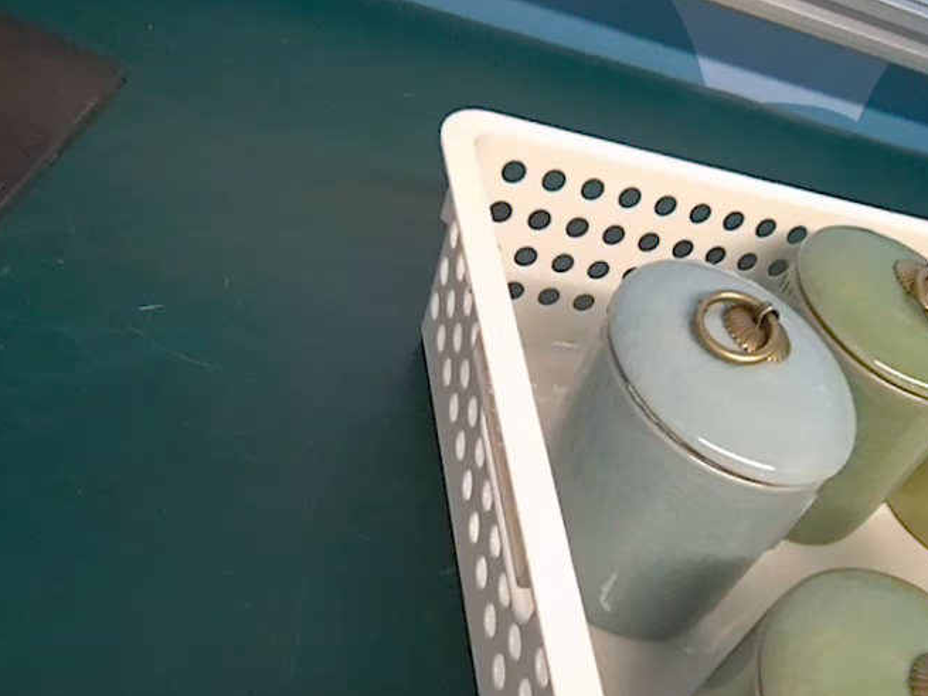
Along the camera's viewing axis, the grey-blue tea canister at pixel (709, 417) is 24.3 centimeters out.
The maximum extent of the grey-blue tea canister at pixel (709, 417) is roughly 10.5 centimeters.
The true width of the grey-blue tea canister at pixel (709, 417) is 7.1 centimeters.
